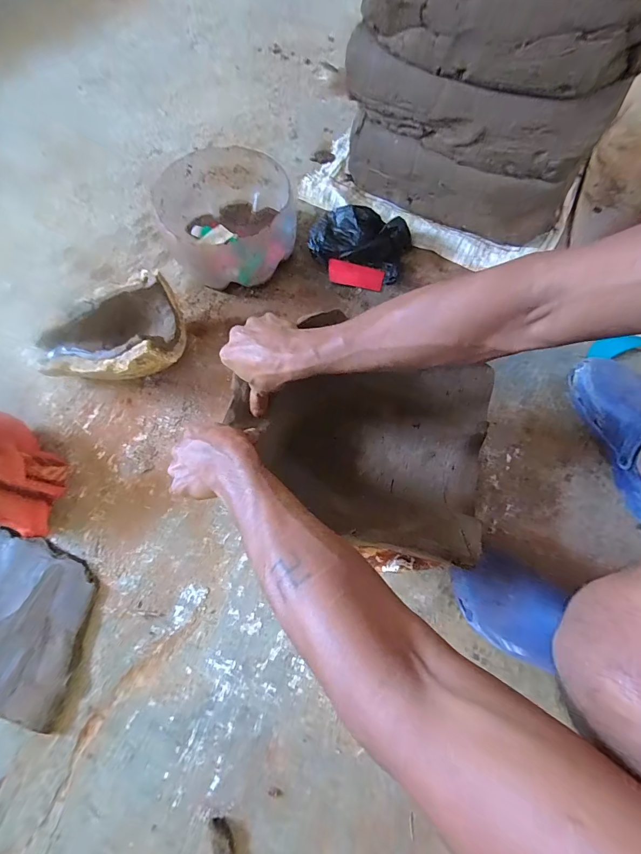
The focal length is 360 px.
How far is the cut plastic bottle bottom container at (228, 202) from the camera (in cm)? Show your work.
Endpoints: (155, 214), (296, 214)
Physical size ≈ 26.8 cm
Size in pixels = 296 - 155 = 141 px
Distance = focal length * physical size / size in pixels = 360 * 26.8 / 141 = 68.4 cm
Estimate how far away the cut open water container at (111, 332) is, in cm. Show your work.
Endpoints: (42, 371), (175, 298)
Physical size ≈ 25.6 cm
Size in pixels = sqrt((175 - 42)^2 + (371 - 298)^2) = 152 px
Distance = focal length * physical size / size in pixels = 360 * 25.6 / 152 = 60.6 cm
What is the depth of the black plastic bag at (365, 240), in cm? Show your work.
Endpoints: (313, 224), (405, 254)
Physical size ≈ 18.8 cm
Size in pixels = sqrt((405 - 313)^2 + (254 - 224)^2) = 97 px
Distance = focal length * physical size / size in pixels = 360 * 18.8 / 97 = 69.8 cm
